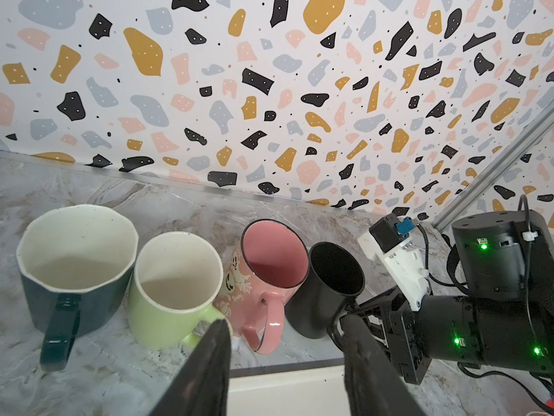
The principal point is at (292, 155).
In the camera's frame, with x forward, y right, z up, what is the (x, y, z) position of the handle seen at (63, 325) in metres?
[0.212, -0.165, -0.105]
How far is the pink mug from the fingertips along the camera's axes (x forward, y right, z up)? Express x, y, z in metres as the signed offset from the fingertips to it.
[0.222, -0.036, -0.088]
